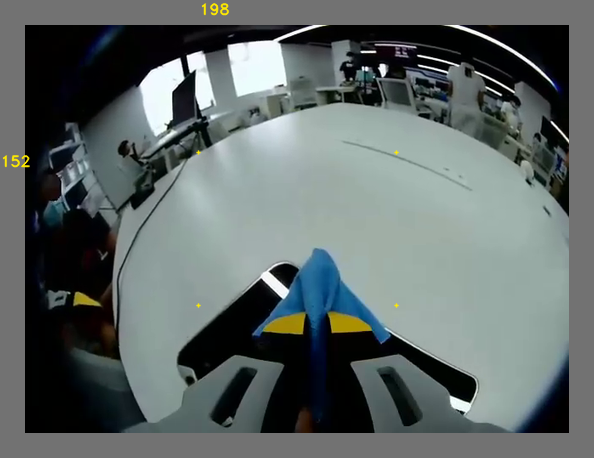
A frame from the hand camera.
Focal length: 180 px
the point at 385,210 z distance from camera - 0.206 m
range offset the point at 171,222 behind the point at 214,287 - 0.089 m
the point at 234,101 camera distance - 3.384 m
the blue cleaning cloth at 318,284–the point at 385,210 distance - 0.138 m
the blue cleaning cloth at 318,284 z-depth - 0.120 m
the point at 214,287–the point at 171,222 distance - 0.186 m
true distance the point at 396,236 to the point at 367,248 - 0.038 m
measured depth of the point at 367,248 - 0.172 m
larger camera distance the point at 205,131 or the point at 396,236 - the point at 205,131
